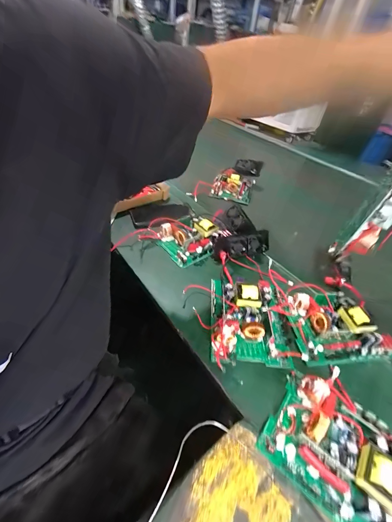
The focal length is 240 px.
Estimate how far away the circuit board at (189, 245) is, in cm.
56.5
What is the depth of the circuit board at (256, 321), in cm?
41.5
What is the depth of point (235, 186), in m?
0.786
